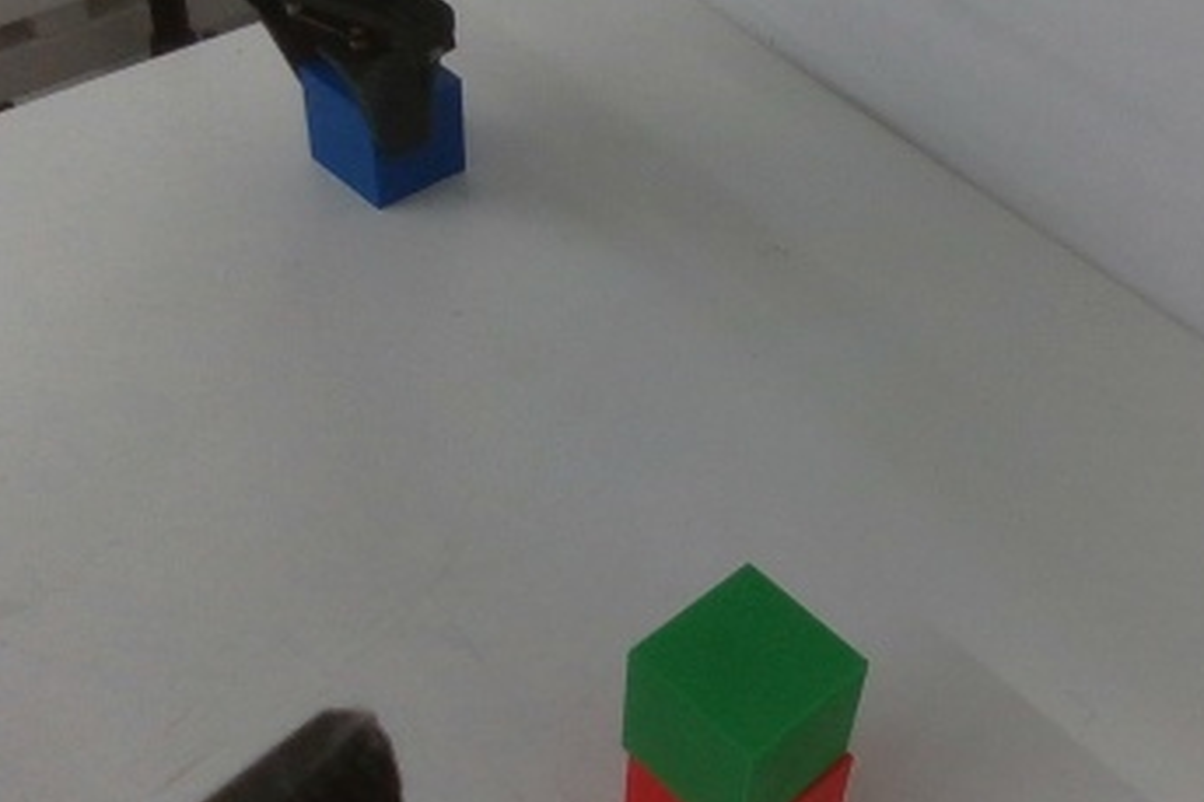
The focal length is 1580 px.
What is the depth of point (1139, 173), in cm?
72.6
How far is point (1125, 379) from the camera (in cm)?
71.3
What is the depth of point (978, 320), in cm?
73.0
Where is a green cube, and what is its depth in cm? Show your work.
Location: (743, 698)
Endpoints: (661, 782), (814, 618)
Span in the image = √((814 - 661)² + (782 - 618)²) = 224 px
Real span ≈ 6.8 cm
Distance = focal length × real span / span in the image = 1580 × 6.8 / 224 = 48.0 cm
